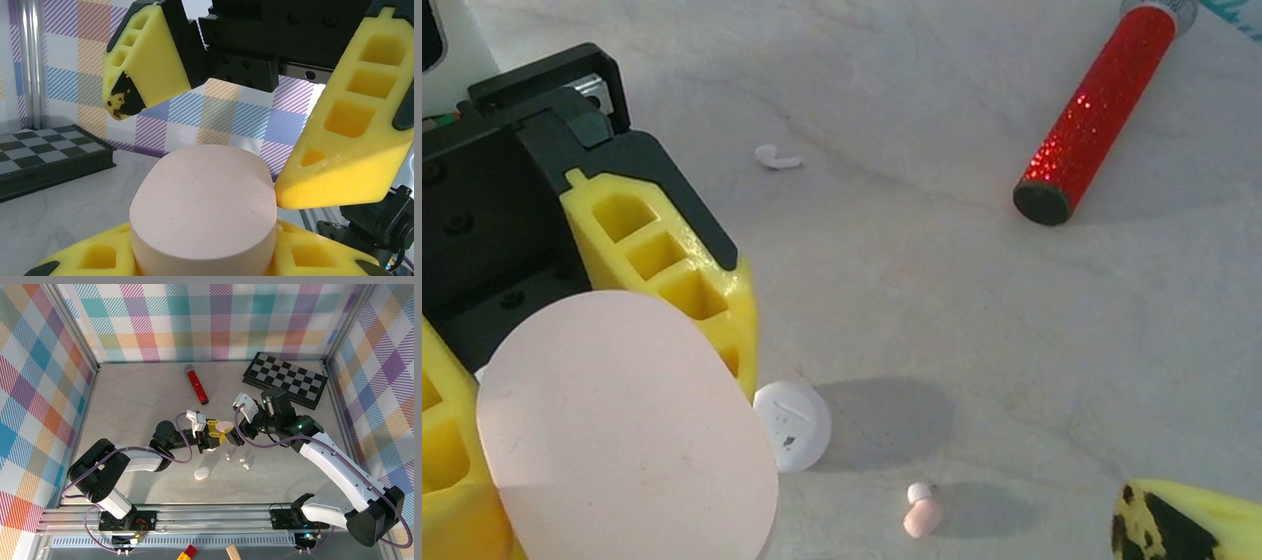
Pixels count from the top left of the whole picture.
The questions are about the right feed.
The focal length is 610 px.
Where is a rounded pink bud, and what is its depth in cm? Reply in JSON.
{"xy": [924, 508], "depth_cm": 31.1}
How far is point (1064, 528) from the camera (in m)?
0.32
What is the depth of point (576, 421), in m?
0.10
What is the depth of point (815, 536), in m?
0.32
